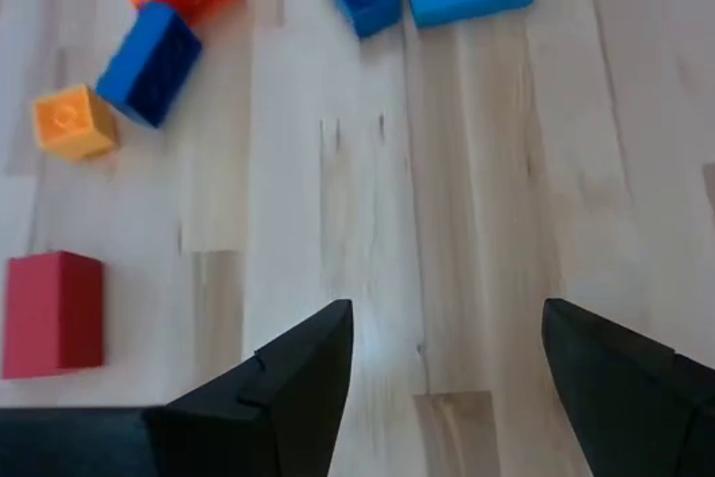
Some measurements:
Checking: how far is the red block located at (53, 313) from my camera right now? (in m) 0.214 meters
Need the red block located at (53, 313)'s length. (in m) 0.061 meters
